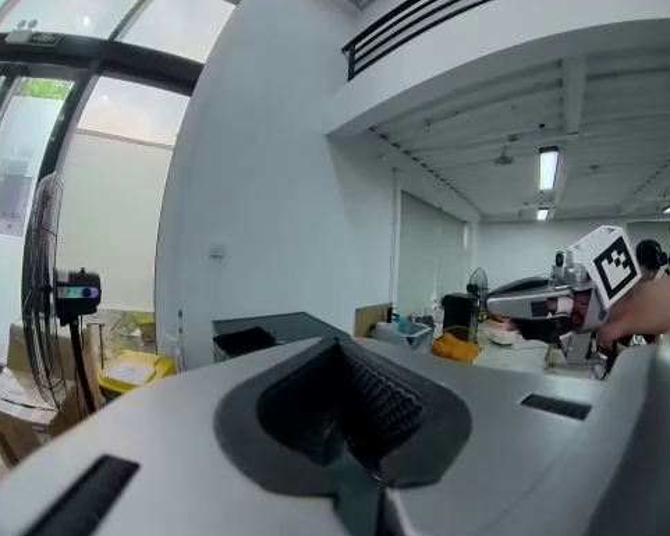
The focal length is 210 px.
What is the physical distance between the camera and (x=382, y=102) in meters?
1.181

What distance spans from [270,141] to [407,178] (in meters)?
1.838

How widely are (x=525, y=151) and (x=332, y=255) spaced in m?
2.483

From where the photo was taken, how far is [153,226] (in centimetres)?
118.0

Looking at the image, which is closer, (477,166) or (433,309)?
(477,166)

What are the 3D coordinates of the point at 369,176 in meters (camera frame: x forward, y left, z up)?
(2.053, -0.368, 0.968)

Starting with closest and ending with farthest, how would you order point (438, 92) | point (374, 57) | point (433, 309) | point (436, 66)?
point (436, 66), point (438, 92), point (374, 57), point (433, 309)

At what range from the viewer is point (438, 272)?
11.610 feet

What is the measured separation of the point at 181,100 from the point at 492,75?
221.5cm

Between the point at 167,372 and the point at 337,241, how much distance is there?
5.121 feet

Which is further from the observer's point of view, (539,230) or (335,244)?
(539,230)

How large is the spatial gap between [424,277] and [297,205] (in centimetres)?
244.9

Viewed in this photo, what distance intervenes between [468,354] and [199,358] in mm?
2415

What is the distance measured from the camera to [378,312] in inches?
90.34

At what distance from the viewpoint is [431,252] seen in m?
3.293

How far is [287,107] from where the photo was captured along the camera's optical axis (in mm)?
1390

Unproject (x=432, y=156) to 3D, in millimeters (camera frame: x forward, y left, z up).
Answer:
(2309, -1270, 1419)

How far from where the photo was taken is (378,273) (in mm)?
2274

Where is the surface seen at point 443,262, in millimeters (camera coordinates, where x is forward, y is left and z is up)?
(3671, -2032, 65)

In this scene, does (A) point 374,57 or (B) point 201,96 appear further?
(A) point 374,57

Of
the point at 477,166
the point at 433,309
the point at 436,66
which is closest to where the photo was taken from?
the point at 436,66

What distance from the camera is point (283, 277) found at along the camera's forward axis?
62.00 inches

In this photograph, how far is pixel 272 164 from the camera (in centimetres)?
140.4
